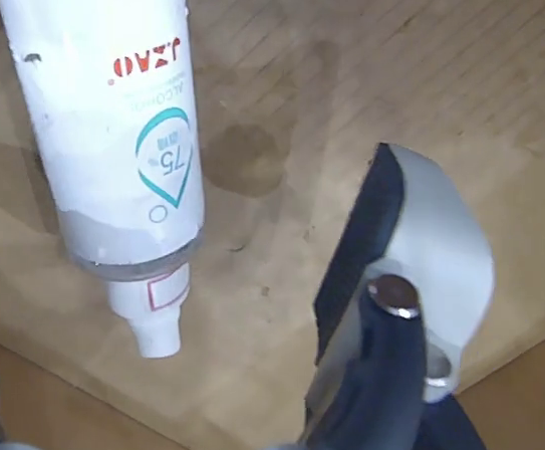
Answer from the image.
shallower of the point at [109, 419] and the white bottle @ [92, 54] = the white bottle @ [92, 54]
straight-line distance the white bottle @ [92, 54] to the point at [268, 351] = 0.156 metres
line length the point at [281, 178] to the point at [67, 4] = 0.100 metres
